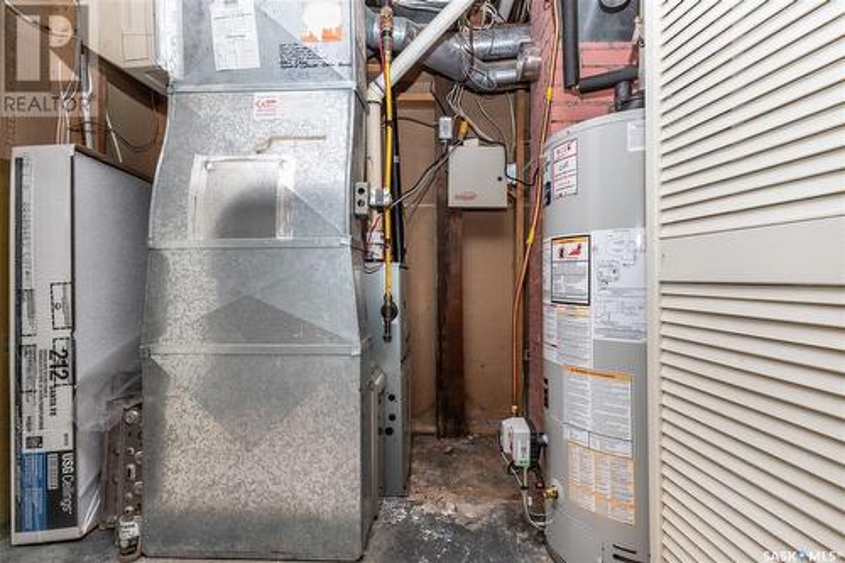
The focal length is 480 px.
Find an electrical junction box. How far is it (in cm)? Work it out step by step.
Position in the image: (477, 176)
Opposite edges: (472, 139), (482, 208)
Apparent size = sqrt((482 - 472)^2 + (208 - 139)^2) = 70 px
True size ≈ 30.1 cm
Depth = focal length * true size / apparent size = 480 * 30.1 / 70 = 206.4 cm
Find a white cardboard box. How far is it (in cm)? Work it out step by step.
Position in the image: (68, 328)
Opposite edges: (54, 538), (81, 153)
Apparent size = sqrt((81 - 54)^2 + (538 - 153)^2) = 386 px
True size ≈ 119.5 cm
Depth = focal length * true size / apparent size = 480 * 119.5 / 386 = 148.6 cm
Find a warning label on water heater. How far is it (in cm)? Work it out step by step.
Position in the image: (600, 442)
Opposite edges: (592, 371), (609, 518)
Apparent size = sqrt((609 - 592)^2 + (518 - 371)^2) = 148 px
True size ≈ 38.4 cm
Depth = focal length * true size / apparent size = 480 * 38.4 / 148 = 124.5 cm
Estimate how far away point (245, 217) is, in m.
1.387
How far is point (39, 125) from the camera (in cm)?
162.9
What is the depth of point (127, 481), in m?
1.396
